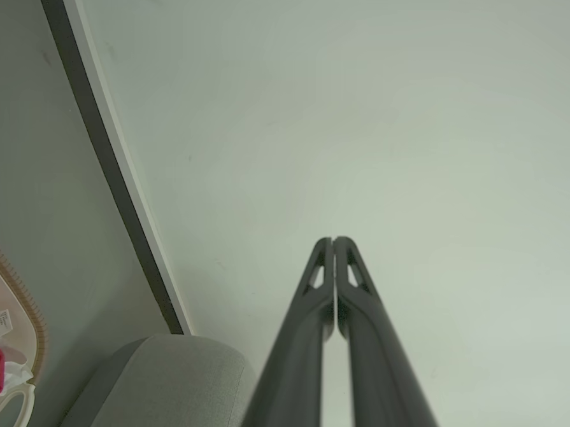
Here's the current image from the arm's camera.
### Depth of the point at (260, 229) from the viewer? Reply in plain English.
756 millimetres or so.

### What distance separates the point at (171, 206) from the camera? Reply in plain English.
The camera is 756 millimetres from the point at (171, 206).

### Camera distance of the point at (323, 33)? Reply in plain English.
That's 525 millimetres.

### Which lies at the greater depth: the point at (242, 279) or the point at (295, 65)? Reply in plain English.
The point at (242, 279) is further.

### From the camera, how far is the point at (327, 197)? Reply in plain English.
686 millimetres, roughly.

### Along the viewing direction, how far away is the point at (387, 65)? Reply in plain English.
The depth is 533 millimetres.

